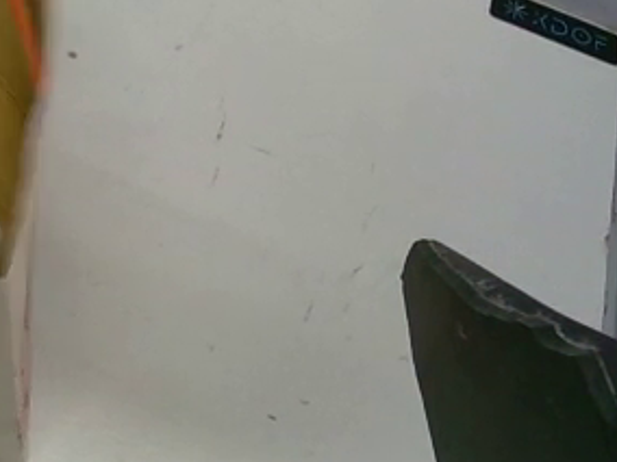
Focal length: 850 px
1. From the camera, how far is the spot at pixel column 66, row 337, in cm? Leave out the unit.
47.5
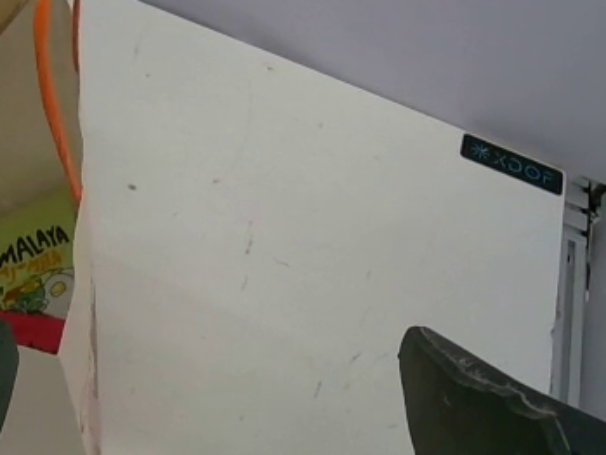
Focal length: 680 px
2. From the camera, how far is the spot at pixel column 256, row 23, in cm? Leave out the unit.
69.5
